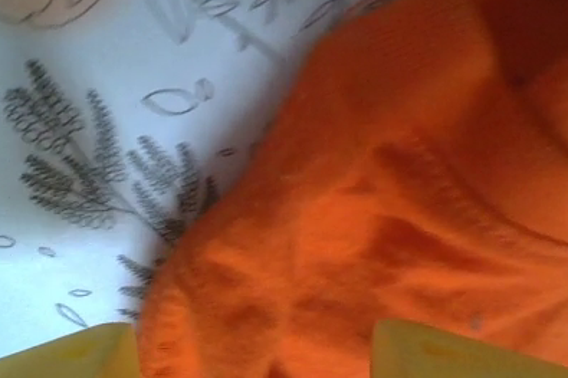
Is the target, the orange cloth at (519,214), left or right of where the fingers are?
Right.
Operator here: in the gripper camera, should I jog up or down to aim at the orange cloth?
Up.
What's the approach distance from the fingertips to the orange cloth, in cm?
1.5 cm.
